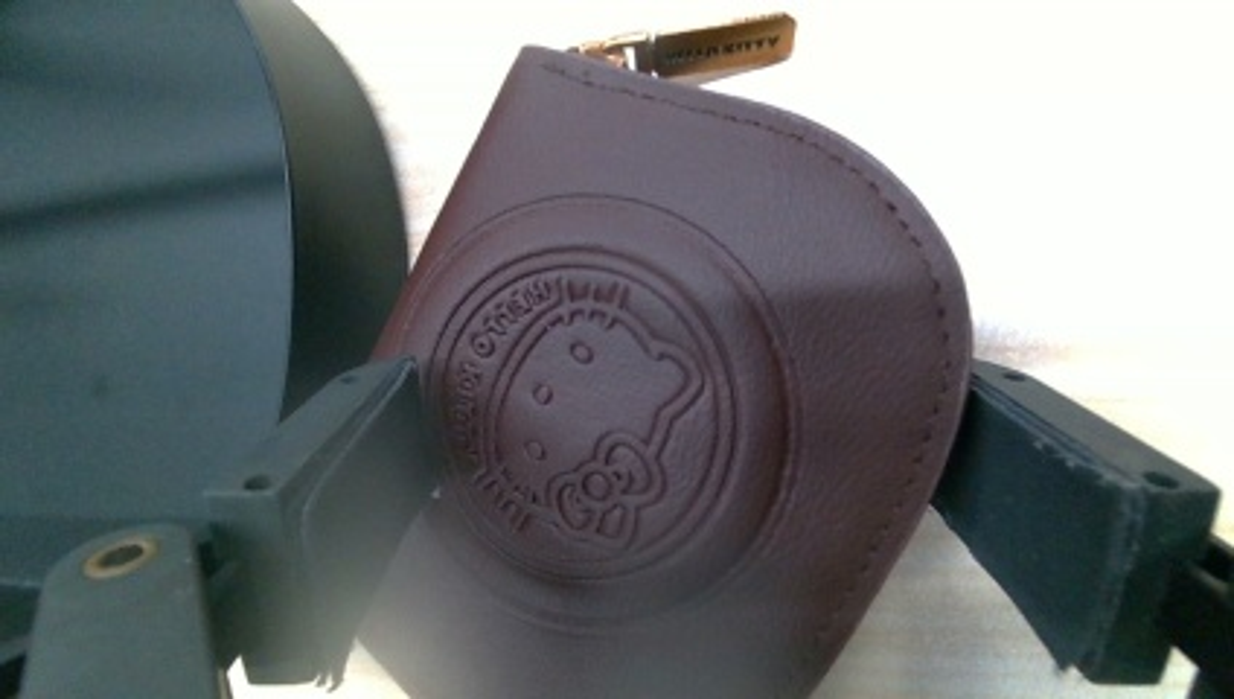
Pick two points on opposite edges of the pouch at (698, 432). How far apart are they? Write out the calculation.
Real size ≈ 8.3 cm
Opposite edges: (380, 347), (929, 494)
Apparent size = √((929 - 380)² + (494 - 347)²) = 568 px
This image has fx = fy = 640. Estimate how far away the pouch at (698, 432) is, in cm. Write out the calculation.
Distance = focal length · real size / apparent size = 640 · 8.3 / 568 = 9.4 cm
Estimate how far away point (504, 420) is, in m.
0.094
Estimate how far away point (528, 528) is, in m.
0.093
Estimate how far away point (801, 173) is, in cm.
8.4
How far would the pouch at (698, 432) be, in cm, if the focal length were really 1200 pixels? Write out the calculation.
Distance = focal length · real size / apparent size = 1200 · 8.3 / 568 = 17.5 cm
